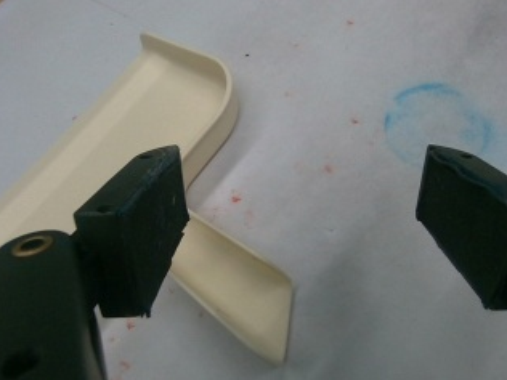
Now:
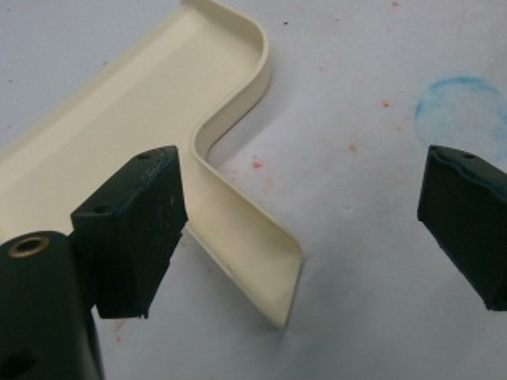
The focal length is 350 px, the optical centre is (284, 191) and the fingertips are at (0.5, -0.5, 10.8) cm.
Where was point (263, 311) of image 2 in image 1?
[259, 351]
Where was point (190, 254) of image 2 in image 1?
[177, 300]
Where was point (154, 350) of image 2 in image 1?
out of view
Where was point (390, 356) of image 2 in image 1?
[396, 378]
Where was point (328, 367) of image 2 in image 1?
out of view
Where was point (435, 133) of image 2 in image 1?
[407, 143]
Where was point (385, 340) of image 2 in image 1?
[388, 362]
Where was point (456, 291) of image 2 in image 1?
[454, 299]
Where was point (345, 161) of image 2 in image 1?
[323, 182]
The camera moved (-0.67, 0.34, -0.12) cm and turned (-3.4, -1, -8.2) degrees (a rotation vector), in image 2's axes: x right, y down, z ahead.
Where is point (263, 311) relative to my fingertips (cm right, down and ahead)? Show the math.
Match in image 1: (259, 351)
Lens distortion: small
Without the rotation = (259, 351) rotated by (3.4, 1, 8.2) degrees = (245, 322)
Parallax in x = 245 - 263 = -18 px
Pixels from centre = 245 - 284 = -39 px
Depth = (focal length * move right - pixels from centre * move ahead) / parallax = (350 * (-0.67) - (-39) * (-0.12)) / (-18) = (-234.5 - 4.68) / (-18) = -239.18 / (-18) = 13.3 cm
Right of the camera = (x - centre x) * depth / focal length = (263 - 284) * 13.3 / 350 = -0.8 cm
Down from the camera = (y - centre y) * depth / focal length = (311 - 191) * 13.3 / 350 = 4.6 cm
From the fingertips = (right, down, depth) - fingertips = (-0.8, 4.6, 13.3) - (0.5, -0.5, 10.8) = (-1.3, 5.1, 2.5) cm
Between the fingers? no
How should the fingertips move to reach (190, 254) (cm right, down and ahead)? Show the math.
Match in image 1: (177, 300)
Lens distortion: small
Without the rotation = (177, 300) rotated by (3.4, 1, 8.2) degrees = (173, 262)
Parallax in x = 173 - 190 = -17 px
Pixels from centre = 173 - 284 = -111 px
Depth = (focal length * move right - pixels from centre * move ahead) / parallax = (350 * (-0.67) - (-111) * (-0.12)) / (-17) = (-234.5 - 13.32) / (-17) = -247.82 / (-17) = 14.6 cm
Right of the camera = (x - centre x) * depth / focal length = (190 - 284) * 14.6 / 350 = -3.9 cm
Down from the camera = (y - centre y) * depth / focal length = (254 - 191) * 14.6 / 350 = 2.6 cm
From the fingertips = (right, down, depth) - fingertips = (-3.9, 2.6, 14.6) - (0.5, -0.5, 10.8) = (-4.4, 3.1, 3.8) cm
Between the fingers? no
